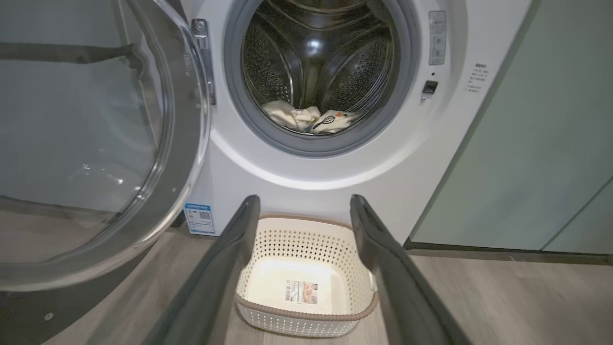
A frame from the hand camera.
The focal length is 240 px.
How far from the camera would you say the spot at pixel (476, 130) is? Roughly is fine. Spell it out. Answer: Four hundred thirty-five millimetres.
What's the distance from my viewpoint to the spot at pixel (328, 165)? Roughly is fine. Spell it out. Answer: Five hundred sixteen millimetres.
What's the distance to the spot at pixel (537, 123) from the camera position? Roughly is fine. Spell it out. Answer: Four hundred twenty-one millimetres.
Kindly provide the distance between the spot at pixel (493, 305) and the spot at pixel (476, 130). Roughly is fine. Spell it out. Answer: Four hundred ninety-two millimetres.
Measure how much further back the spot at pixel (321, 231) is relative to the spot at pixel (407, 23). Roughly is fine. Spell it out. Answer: Two hundred thirty-eight millimetres.
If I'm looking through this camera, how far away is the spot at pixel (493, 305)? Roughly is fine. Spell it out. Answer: Five hundred ninety-two millimetres.
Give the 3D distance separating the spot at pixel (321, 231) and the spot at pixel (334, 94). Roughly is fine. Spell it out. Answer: Four hundred twenty-nine millimetres.
